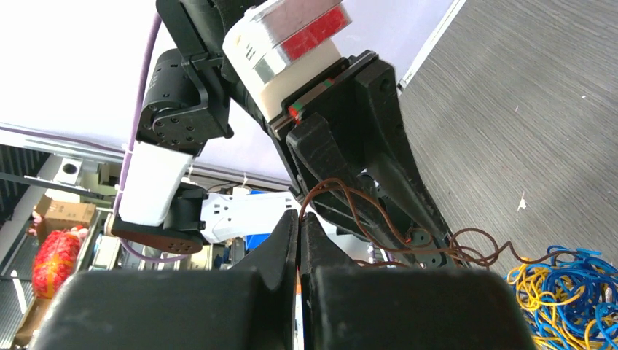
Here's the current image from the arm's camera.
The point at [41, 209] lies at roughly 129.4 in from the camera.
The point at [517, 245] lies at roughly 14.3 in from the camera.
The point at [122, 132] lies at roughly 26.3 in from the camera.
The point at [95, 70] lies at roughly 22.4 in from the camera.
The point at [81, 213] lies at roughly 133.2 in from the camera.
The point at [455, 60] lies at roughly 19.8 in from the camera.
